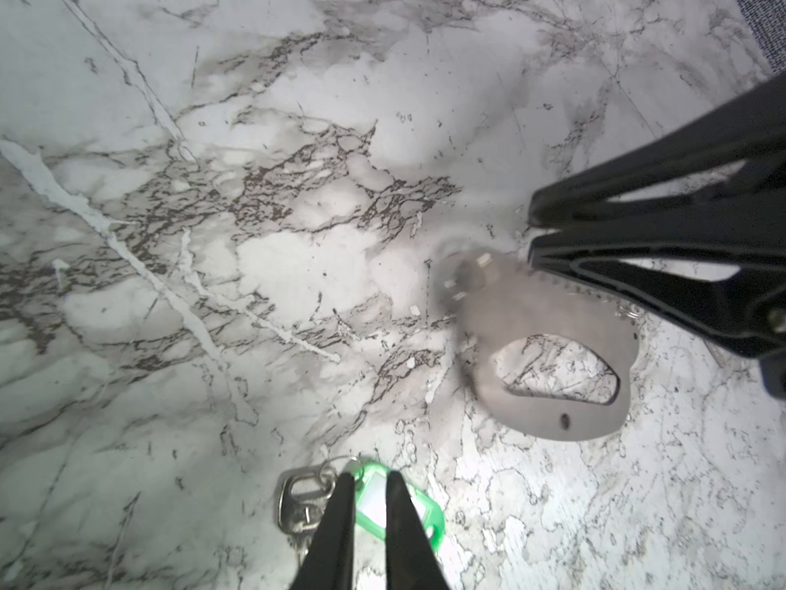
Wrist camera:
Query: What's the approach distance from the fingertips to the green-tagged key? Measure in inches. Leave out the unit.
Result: 1.2
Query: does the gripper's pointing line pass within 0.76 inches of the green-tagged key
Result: no
